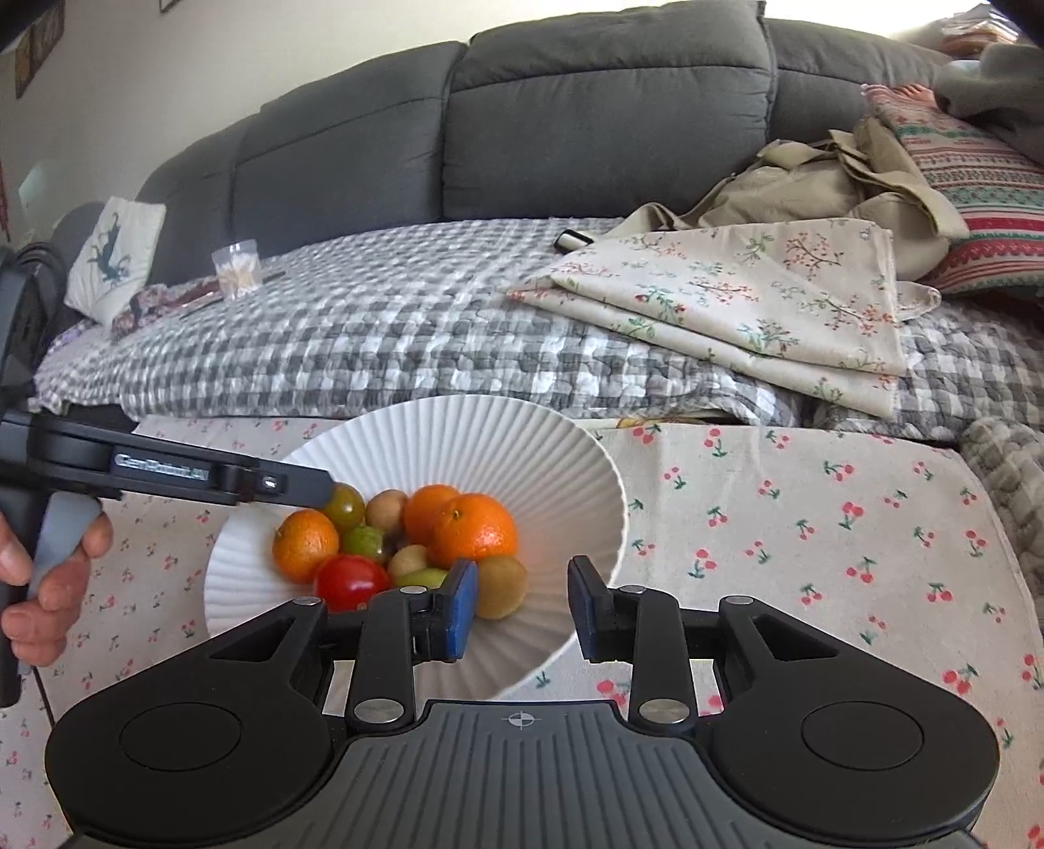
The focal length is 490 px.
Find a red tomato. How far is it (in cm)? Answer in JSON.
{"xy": [352, 582], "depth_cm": 19.6}
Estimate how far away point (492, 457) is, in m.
0.277
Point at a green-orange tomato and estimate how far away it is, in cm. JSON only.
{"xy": [344, 507], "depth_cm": 23.9}
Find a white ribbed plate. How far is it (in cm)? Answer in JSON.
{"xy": [496, 445], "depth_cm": 27.9}
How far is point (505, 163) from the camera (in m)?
0.710
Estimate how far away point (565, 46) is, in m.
0.622
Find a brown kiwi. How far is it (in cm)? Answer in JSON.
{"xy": [501, 586], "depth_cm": 18.9}
